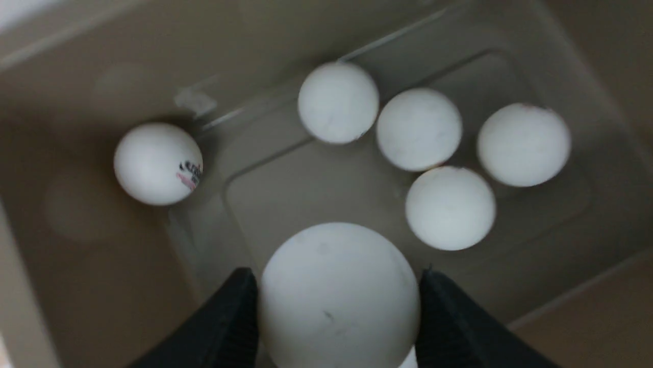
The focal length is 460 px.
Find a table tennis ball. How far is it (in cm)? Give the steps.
Pixel: (338, 294)
Endpoints: (259, 295), (418, 295)
Size in pixels = 418 − 259 = 159 px
Physical size ≈ 3.7 cm
Depth = focal length × physical size / size in pixels = 460 × 3.7 / 159 = 10.7 cm
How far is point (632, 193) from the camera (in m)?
0.241
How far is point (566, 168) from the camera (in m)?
0.244
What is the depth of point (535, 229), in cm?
23.8
